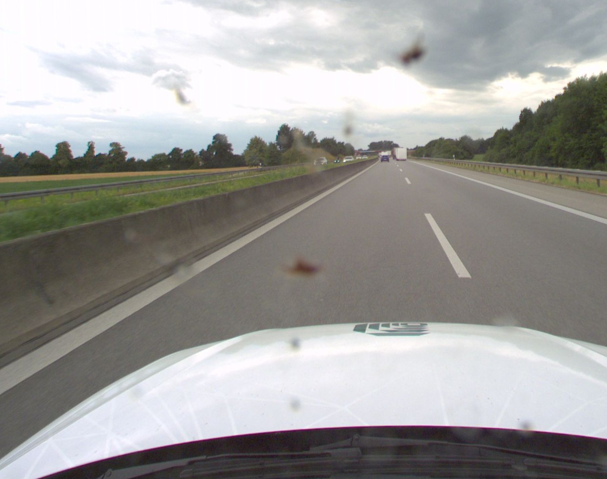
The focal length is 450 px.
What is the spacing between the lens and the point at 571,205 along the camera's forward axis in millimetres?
11345

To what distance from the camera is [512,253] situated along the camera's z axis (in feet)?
21.0

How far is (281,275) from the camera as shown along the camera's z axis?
6020mm

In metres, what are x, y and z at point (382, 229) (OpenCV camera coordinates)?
(1.59, -0.18, 8.95)

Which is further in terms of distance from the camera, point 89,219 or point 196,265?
point 196,265

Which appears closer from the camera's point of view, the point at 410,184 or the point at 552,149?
the point at 410,184

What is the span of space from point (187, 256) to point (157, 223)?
703 millimetres

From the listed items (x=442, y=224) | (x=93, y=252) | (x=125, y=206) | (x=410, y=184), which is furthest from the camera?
(x=410, y=184)

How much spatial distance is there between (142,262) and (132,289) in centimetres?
58

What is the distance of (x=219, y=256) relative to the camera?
7.36m

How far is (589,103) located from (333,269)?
70549 millimetres

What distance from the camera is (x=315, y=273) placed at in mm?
6003

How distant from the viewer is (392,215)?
1114 centimetres

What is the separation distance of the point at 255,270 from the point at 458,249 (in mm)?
3047

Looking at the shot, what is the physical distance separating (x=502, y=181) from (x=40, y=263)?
20.4m

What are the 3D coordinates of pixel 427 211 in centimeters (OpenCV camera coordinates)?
(320, -68, 1141)

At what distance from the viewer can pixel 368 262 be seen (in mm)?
6453

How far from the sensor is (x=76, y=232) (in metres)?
5.37

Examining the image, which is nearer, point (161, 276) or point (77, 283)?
point (77, 283)

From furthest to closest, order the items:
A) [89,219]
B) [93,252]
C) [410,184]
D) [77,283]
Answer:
[410,184] > [89,219] > [93,252] > [77,283]

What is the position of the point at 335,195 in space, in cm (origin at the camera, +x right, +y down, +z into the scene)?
(126, -167, 1726)

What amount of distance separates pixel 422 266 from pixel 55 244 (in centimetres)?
412

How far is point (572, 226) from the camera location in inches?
327
